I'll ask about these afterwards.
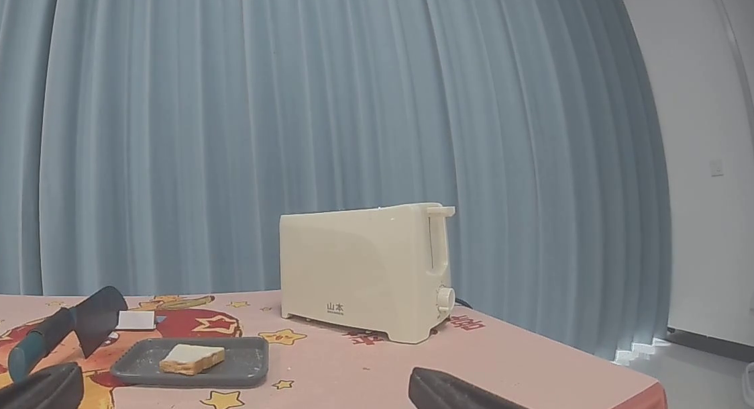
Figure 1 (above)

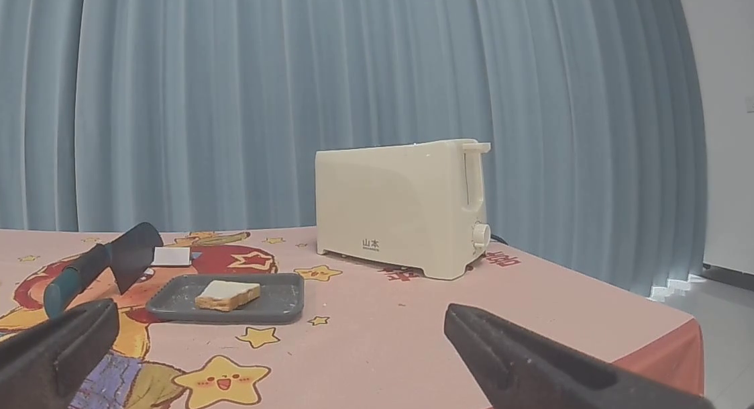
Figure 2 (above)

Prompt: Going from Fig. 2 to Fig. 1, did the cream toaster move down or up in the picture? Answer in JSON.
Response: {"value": "down"}

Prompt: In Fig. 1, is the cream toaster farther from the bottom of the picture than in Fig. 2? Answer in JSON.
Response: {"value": "no"}

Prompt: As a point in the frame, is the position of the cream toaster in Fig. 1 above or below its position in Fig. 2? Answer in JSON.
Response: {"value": "below"}

